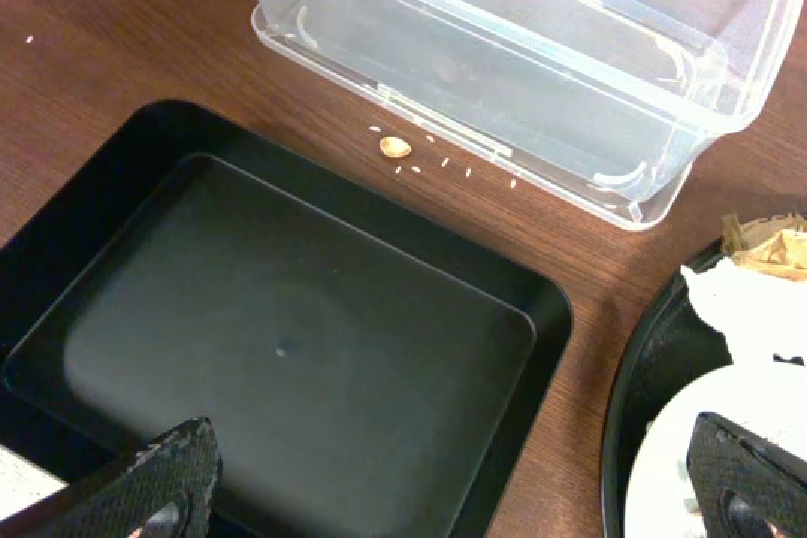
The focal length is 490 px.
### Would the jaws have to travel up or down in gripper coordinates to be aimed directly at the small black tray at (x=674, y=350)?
Down

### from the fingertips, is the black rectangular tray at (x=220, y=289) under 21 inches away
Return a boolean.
True

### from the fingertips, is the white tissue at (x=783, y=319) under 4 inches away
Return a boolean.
False

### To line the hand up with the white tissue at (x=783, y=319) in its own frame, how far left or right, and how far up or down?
Right by 7.2 inches, down by 2.8 inches

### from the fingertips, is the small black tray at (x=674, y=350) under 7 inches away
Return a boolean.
False

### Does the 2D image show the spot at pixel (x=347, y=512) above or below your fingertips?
Below

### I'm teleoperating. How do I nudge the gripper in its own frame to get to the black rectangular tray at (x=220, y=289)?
Left by 5.4 inches, down by 2.4 inches, forward by 6.9 inches

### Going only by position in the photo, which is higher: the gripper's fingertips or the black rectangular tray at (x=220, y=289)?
The black rectangular tray at (x=220, y=289)

